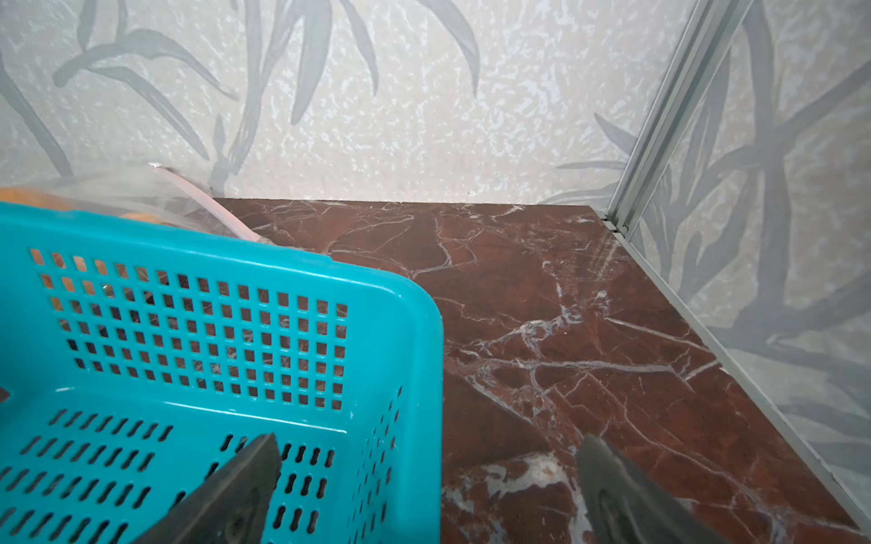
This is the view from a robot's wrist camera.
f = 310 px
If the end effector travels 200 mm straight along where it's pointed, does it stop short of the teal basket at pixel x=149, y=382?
no
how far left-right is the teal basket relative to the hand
176 mm to the left
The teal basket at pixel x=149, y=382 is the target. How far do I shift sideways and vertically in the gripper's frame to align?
176 mm to the left, then 56 mm down
